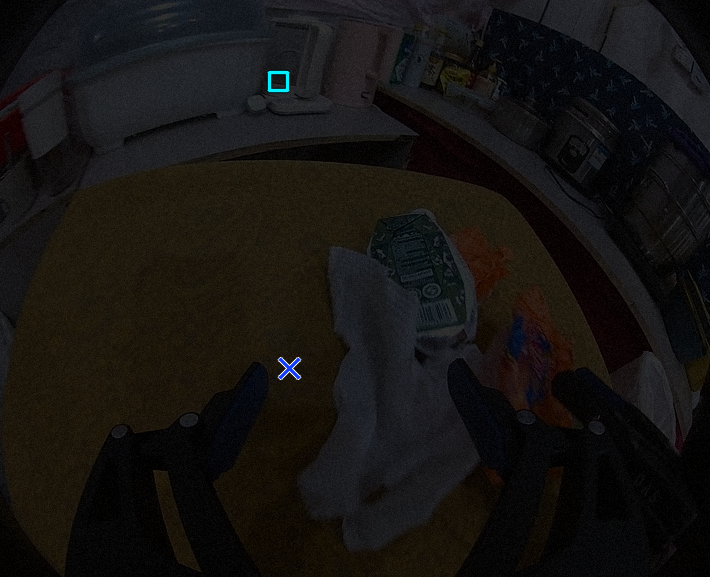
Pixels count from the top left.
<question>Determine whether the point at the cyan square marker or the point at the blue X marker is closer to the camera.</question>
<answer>Of the point at the cyan square marker and the point at the blue X marker, the lower depth value goes to the point at the blue X marker.</answer>
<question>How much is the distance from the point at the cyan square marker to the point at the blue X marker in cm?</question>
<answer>The estimated distance from the point at the blue X marker to the point at the cyan square marker is 58.3cm.</answer>
